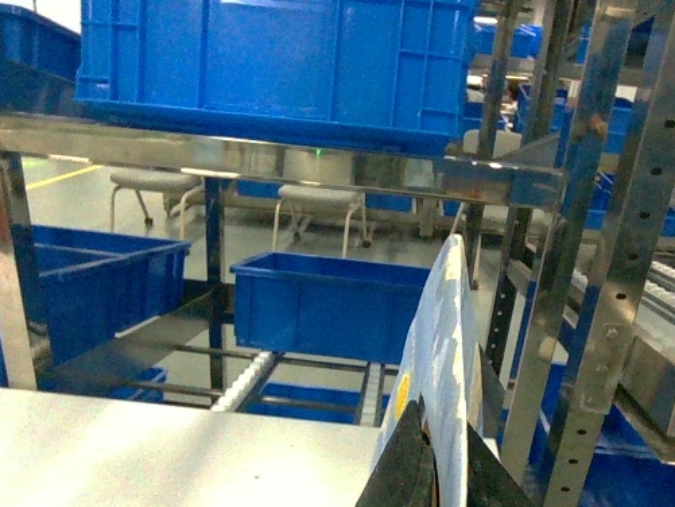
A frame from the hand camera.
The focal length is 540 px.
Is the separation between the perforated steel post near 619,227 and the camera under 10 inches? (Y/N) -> N
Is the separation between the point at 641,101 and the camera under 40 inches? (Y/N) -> Y
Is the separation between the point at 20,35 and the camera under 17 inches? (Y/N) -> N
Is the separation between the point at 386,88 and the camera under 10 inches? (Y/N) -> N
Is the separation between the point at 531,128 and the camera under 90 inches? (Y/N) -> Y
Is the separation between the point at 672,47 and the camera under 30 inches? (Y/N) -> Y
